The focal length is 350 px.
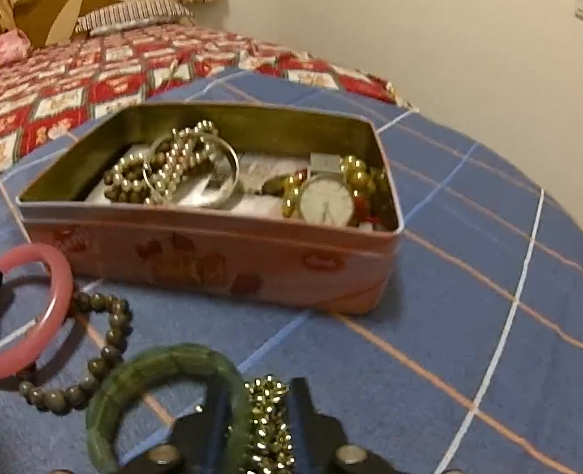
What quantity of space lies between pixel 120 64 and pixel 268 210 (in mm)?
678

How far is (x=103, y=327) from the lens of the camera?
144mm

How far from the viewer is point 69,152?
192 millimetres

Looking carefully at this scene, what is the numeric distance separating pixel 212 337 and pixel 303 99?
0.320 metres

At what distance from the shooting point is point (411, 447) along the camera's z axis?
11.5cm

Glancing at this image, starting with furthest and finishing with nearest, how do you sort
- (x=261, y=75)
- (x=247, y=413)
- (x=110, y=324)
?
(x=261, y=75)
(x=110, y=324)
(x=247, y=413)

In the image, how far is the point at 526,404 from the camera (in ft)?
0.426

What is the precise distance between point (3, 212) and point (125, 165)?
0.112 metres

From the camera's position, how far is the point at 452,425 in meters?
0.123

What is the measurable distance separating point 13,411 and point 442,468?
0.607 feet

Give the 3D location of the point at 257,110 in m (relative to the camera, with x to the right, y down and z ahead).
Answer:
(-0.024, -0.099, 0.258)

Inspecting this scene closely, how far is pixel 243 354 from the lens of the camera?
143mm

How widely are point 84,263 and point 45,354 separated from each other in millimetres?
54

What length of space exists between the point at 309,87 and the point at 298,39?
2.059m

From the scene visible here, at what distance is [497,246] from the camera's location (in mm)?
227

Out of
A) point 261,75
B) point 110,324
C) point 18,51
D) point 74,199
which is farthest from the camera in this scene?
point 18,51

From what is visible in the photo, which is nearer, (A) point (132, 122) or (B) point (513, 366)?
(B) point (513, 366)

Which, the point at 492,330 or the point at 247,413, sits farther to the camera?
the point at 492,330

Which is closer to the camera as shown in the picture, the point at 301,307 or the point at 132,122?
the point at 301,307

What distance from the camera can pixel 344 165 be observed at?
0.753 ft

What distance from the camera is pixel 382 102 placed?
420 mm

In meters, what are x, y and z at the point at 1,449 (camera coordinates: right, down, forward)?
(-0.117, 0.081, 0.083)

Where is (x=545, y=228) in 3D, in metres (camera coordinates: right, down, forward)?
(0.234, -0.020, 0.257)
